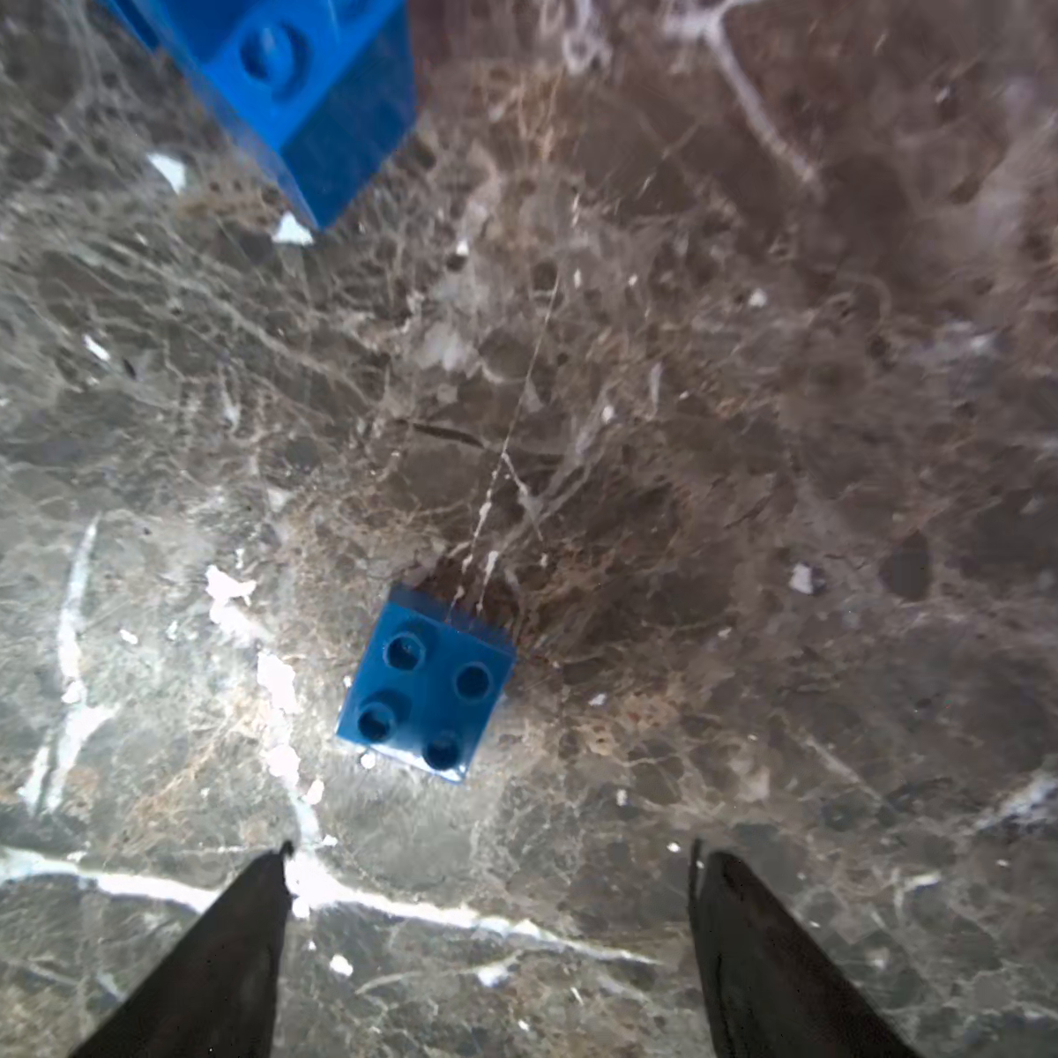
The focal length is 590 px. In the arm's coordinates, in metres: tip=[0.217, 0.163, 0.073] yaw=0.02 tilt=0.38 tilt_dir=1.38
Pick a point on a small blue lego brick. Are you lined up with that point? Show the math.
Small blue lego brick: pixel (435, 666)
Where the gripper would land: (477, 762)
Gap right in the image: about -0.010 m
Gap up in the image: about 0.021 m
Image right, in the arm's axes = (cos(yaw), sin(yaw)) = (cos(0.02), sin(0.02)) = (1.000, 0.020)
Image up, in the arm's axes = (-sin(yaw), cos(yaw)) = (-0.020, 1.000)
Move = gap right * image right + gap up * image up = -0.010 * (1.000, 0.020) + 0.021 * (-0.020, 1.000) = (-0.010, 0.021) m
New position = tip + move = (0.217, 0.163) + (-0.010, 0.021) = (0.207, 0.184) m
Length of the move = sqrt((-0.010)^2 + 0.021^2) = 0.023 m
Lined up (within 0.02 m)? 0.023 >= 0.02, so no
